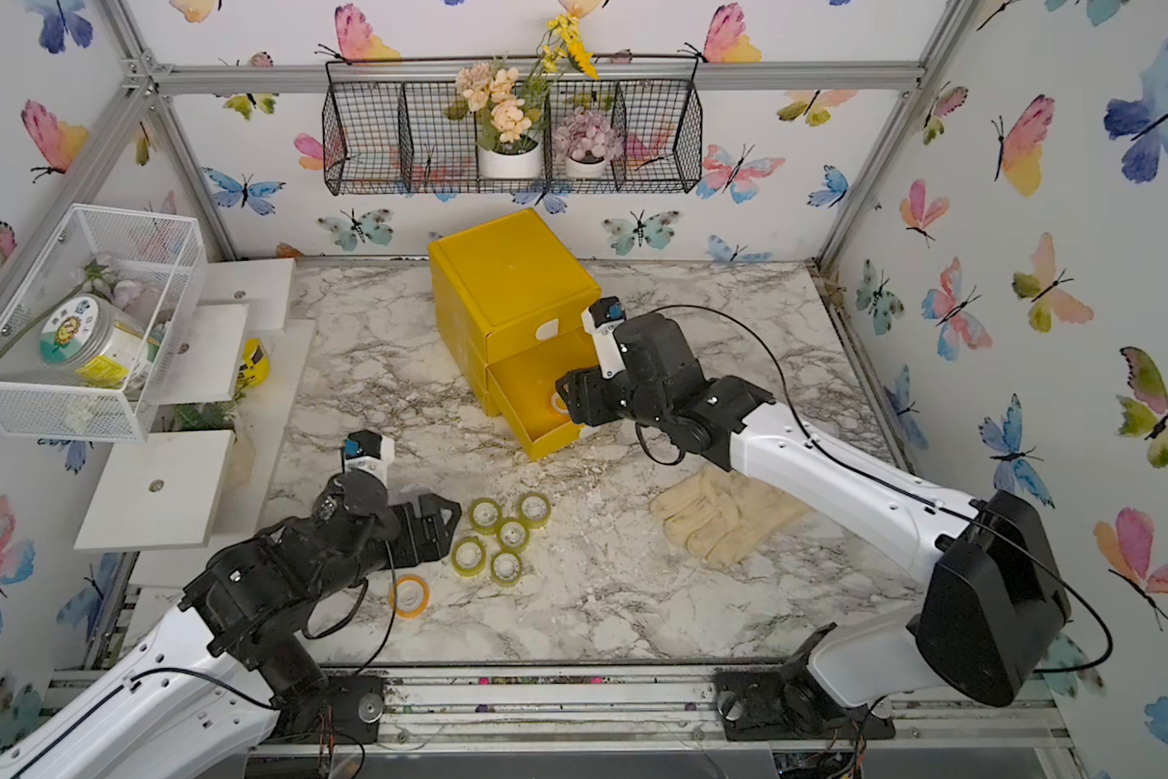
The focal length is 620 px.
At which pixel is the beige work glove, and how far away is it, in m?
(721, 519), 0.900 m
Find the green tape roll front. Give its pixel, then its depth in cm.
(506, 566), 86.4 cm
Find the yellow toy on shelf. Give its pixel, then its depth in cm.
(255, 359), 99.2 cm
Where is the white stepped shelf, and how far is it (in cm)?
(254, 363), 99.7 cm
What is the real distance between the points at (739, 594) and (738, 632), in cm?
4.8
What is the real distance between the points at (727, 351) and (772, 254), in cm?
28.2
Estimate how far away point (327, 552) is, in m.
0.55
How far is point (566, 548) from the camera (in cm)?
88.3
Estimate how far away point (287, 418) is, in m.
1.00
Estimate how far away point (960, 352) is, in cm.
91.5
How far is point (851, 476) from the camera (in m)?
0.50
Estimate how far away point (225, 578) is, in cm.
51.3
